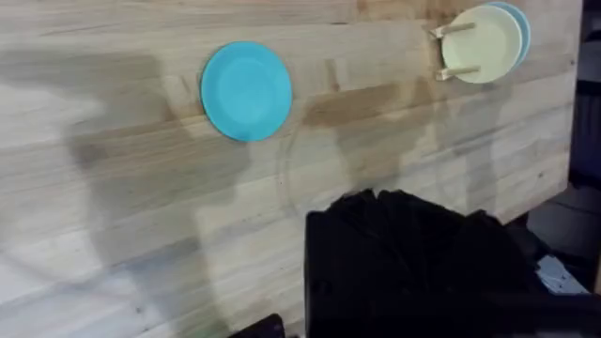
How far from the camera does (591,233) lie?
2037 mm

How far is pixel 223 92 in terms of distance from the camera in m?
0.393

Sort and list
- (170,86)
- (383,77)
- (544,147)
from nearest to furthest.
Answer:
(170,86) → (383,77) → (544,147)

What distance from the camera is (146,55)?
1.151 ft

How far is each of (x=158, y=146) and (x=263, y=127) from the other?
0.124 meters

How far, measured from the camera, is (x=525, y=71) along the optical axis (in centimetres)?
72.7

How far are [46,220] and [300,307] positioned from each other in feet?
1.119

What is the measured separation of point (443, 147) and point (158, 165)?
489mm

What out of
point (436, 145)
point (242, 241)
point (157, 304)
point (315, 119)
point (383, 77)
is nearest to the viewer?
point (157, 304)

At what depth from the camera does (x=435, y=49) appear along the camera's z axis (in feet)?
1.876

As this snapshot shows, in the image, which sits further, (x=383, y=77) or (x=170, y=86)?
(x=383, y=77)

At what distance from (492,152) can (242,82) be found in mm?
566

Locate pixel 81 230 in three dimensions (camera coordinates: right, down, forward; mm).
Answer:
(-217, 58, 343)

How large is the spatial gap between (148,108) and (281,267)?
0.268 m

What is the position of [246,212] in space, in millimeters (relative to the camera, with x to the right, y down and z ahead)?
(-65, 51, 436)

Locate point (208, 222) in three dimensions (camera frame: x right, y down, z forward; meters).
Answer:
(-0.108, 0.061, 0.412)

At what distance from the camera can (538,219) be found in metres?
2.206

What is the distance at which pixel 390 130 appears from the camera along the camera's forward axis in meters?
0.547

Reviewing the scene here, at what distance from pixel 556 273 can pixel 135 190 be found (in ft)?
2.028

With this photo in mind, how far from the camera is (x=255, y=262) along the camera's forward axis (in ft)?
1.494

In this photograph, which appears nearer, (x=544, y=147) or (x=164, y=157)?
(x=164, y=157)

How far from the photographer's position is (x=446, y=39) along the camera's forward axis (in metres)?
0.556

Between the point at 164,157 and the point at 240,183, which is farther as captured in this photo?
the point at 240,183
